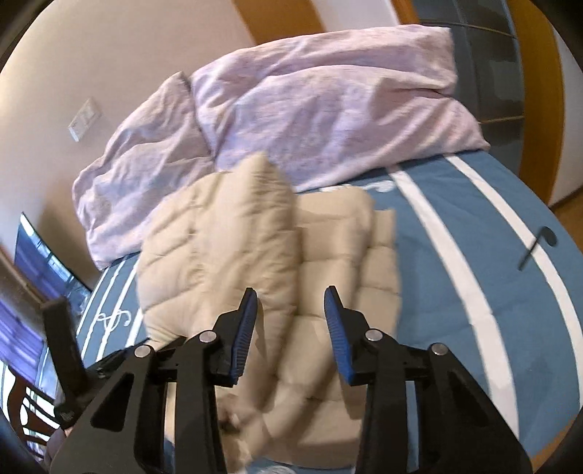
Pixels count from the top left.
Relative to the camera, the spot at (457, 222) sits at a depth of 9.7 inches.
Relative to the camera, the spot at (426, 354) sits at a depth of 2.5 inches.
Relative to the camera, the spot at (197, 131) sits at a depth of 17.7 inches.
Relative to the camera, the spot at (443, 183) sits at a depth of 12.0 inches.
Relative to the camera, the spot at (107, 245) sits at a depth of 22.2 inches.
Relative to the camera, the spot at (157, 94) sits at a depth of 15.3 inches.
